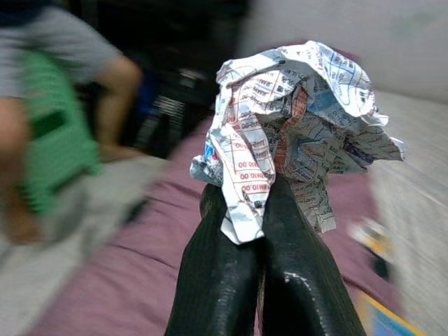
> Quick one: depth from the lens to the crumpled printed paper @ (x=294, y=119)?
3.9 inches
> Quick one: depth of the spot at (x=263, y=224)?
2.5 inches
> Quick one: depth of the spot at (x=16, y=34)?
33.5 inches
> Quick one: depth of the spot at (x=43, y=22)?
35.3 inches
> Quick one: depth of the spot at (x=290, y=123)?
4.0 inches
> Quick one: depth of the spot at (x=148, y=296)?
15.9 inches
